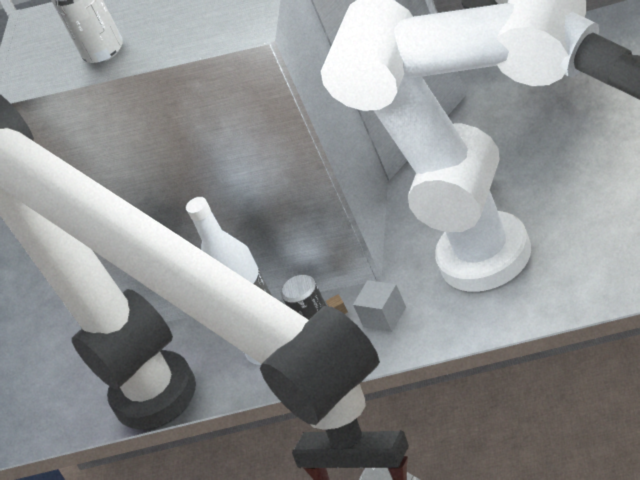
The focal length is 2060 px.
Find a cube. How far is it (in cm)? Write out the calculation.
Location: (379, 305)
Edges: (354, 302), (404, 309)
Apparent size = sqrt((404 - 354)^2 + (309 - 302)^2) = 50 px
Physical size: about 7.7 cm
Distance from the camera = focal length * physical size / apparent size = 2060 * 7.7 / 50 = 317.2 cm
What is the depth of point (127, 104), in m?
2.91
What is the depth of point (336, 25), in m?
3.09
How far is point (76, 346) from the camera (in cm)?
301.6
